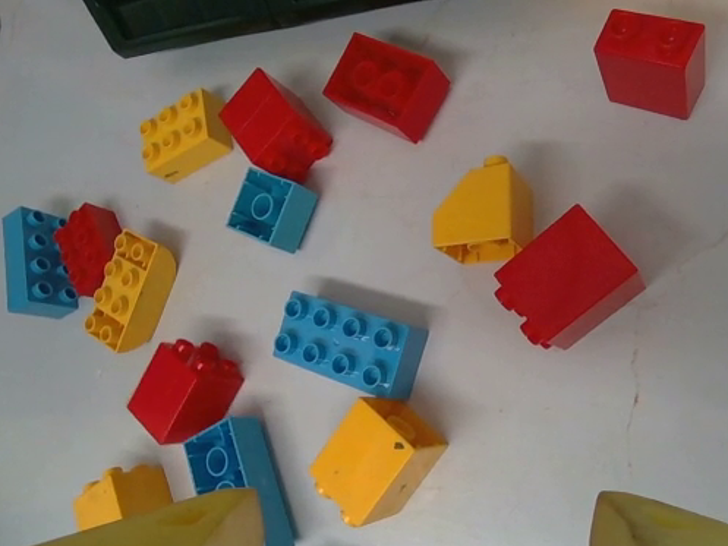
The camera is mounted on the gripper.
Moving left or right — which one takes the gripper away from the yellow brick seen at (375, 460)?
right
So, the red cube seen at (567, 275) or the blue oblong brick seen at (350, 344), which would you say is closer to the gripper's fingertips?
the red cube
With a forward move of 200 millimeters, do the fingertips end up beyond where they'd be level with the yellow brick seen at (375, 460)?
yes
The red cube seen at (567, 275) is the goal: which vertical direction on screen gets the yellow brick seen at (375, 460) there?
up
